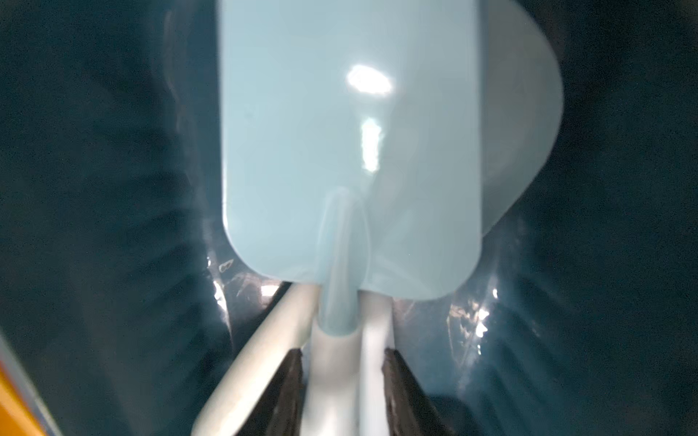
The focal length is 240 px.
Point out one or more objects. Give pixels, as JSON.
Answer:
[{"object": "blue shovel", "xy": [351, 151]}]

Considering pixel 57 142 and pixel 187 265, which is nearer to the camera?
pixel 57 142

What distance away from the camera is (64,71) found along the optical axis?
0.071 metres

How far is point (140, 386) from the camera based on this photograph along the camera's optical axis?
100 mm

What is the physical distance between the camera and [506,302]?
102 millimetres

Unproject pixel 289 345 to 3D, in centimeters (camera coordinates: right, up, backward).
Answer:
(-2.4, -5.2, -10.9)

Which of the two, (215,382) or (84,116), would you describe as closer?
(84,116)

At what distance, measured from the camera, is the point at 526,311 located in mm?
91

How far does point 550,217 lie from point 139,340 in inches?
6.27

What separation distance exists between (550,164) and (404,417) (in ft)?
0.280

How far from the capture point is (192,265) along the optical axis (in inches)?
4.69

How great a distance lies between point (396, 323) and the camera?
12.2 cm

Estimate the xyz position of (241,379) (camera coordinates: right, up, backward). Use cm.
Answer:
(-4.6, -6.9, -11.2)

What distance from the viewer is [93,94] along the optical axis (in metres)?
0.079

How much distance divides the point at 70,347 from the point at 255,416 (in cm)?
6.8

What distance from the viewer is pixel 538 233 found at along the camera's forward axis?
0.281ft

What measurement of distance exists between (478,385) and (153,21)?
20.1cm
